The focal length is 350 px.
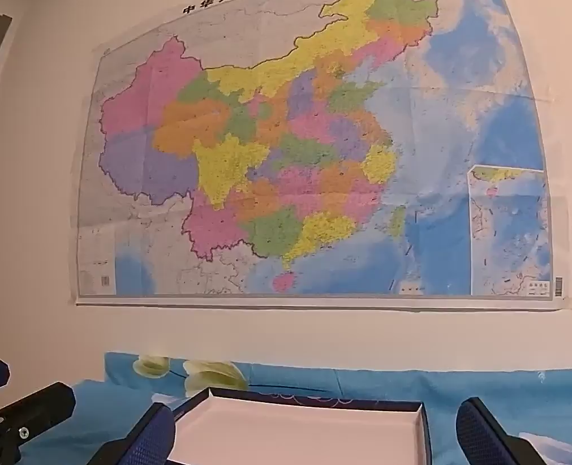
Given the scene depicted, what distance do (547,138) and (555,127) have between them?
30mm

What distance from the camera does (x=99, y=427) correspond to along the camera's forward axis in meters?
0.359

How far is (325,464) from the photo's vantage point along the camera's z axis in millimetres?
289

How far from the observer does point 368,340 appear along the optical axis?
0.474 meters

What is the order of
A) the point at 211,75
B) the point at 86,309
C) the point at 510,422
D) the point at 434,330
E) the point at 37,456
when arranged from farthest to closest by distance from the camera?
the point at 86,309
the point at 211,75
the point at 434,330
the point at 510,422
the point at 37,456

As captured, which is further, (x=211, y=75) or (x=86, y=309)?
(x=86, y=309)

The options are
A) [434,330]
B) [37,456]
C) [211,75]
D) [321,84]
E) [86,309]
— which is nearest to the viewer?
[37,456]

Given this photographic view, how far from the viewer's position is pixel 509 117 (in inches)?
17.11

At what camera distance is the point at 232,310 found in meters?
0.545

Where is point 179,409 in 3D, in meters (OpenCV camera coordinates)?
(-0.140, 0.215, 0.381)

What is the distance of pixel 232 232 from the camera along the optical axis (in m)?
0.555

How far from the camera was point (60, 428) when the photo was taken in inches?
13.36

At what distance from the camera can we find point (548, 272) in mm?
398

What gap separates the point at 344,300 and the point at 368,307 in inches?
1.39

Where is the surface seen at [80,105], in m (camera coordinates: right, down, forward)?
(-0.516, -0.349, 0.731)

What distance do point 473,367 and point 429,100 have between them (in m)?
0.406

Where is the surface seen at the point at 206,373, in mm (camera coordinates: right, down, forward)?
(-135, 226, 527)

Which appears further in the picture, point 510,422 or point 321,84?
point 321,84

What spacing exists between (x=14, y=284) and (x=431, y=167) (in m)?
1.076

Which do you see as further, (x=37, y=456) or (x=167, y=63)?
(x=167, y=63)

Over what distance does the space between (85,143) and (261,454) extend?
746mm

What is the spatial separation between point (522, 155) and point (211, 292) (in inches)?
21.18

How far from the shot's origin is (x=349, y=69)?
1.695 feet
